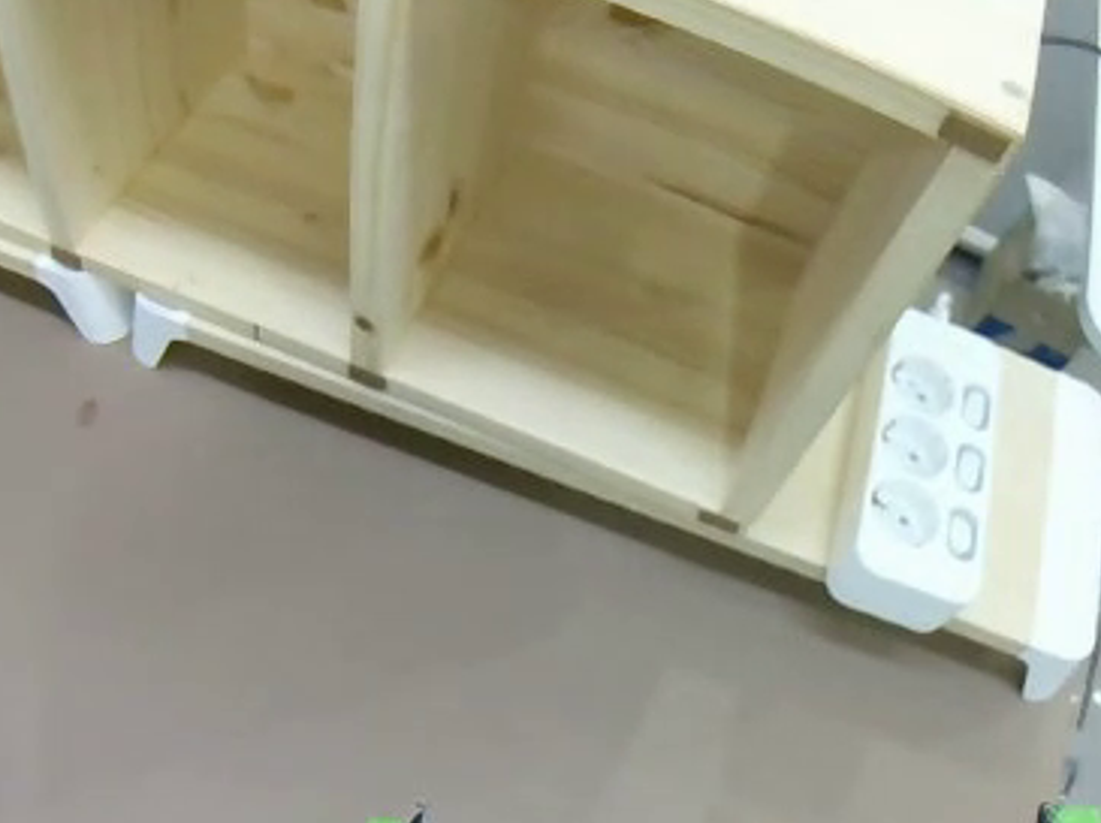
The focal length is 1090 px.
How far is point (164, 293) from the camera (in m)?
0.505
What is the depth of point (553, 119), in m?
0.574
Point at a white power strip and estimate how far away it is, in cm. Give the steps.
Position in the image: (915, 529)
Endpoints: (851, 459), (991, 484)
Size in pixels = sqrt((991 - 851)**2 + (484 - 459)**2) = 142 px
Real size ~ 7.6 cm
Depth = focal length * real size / size in pixels = 1090 * 7.6 / 142 = 58.3 cm
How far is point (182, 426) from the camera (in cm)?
54.4
